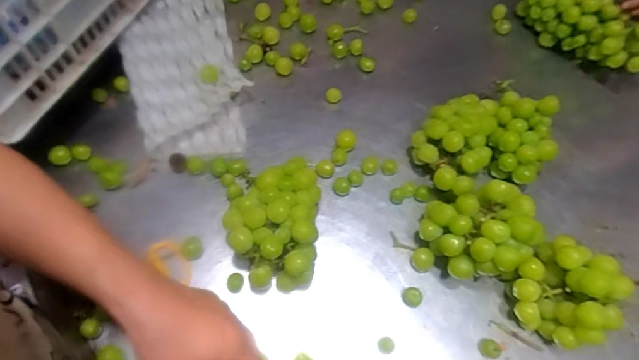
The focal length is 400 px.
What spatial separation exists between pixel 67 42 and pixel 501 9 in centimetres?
71.1

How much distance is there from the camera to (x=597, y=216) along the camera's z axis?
0.577m

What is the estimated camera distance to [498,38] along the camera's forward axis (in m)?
0.756

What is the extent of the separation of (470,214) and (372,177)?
14.6 centimetres

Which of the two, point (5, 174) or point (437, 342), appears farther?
point (437, 342)

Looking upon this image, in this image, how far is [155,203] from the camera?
0.532 meters

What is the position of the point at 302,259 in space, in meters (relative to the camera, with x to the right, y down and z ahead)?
(-0.019, 0.090, 0.456)

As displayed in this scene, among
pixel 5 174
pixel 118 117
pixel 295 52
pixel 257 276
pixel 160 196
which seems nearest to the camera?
pixel 5 174

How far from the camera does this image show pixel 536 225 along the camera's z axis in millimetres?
447

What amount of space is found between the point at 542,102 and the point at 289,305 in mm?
445

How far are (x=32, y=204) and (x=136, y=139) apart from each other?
0.316 metres

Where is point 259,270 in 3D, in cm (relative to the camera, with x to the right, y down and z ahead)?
(-6.9, 10.4, 46.2)

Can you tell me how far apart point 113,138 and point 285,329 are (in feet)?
1.244

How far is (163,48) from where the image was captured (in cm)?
61.6

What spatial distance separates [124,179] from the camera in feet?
1.831

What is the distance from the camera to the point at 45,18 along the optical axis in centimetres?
47.1

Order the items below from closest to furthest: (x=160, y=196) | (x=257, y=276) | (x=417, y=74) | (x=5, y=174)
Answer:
(x=5, y=174)
(x=257, y=276)
(x=160, y=196)
(x=417, y=74)

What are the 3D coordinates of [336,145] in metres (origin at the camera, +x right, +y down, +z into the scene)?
(0.026, -0.051, 0.598)

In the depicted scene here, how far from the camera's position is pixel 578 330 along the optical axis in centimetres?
45.0

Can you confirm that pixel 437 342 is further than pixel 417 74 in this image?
No

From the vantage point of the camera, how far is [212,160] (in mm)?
561

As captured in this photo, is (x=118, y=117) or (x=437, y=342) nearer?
(x=437, y=342)

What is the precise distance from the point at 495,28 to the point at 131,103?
2.117 ft
